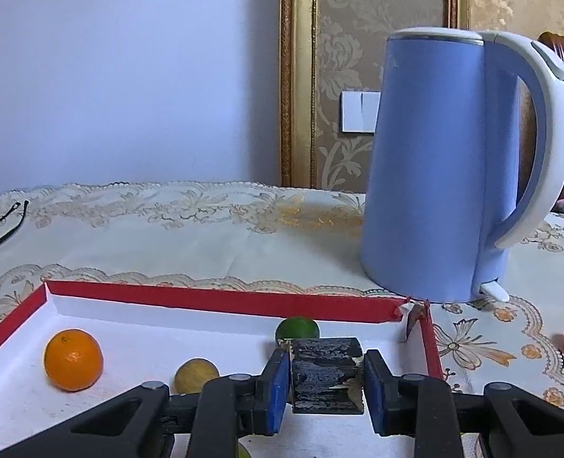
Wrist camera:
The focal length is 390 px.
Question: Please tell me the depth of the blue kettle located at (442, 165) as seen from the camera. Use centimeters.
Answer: 29.2

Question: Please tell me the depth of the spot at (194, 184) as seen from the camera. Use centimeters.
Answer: 67.1

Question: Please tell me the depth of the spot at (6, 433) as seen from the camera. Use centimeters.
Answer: 19.4

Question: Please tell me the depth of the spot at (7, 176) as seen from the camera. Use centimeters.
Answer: 99.4

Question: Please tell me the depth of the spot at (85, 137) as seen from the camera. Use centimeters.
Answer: 95.7

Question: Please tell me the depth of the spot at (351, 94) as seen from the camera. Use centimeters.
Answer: 81.4

